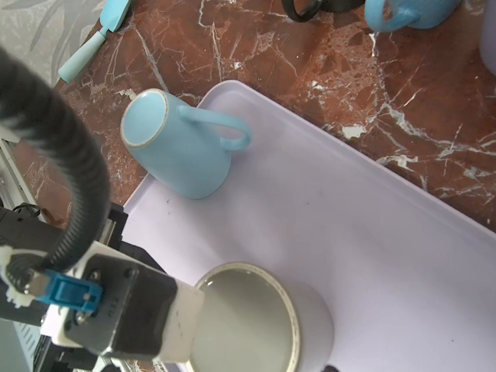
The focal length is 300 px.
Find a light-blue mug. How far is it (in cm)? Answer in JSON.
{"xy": [171, 138], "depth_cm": 26.8}
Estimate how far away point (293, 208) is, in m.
0.292
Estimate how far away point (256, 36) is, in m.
0.376
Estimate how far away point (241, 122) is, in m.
0.297
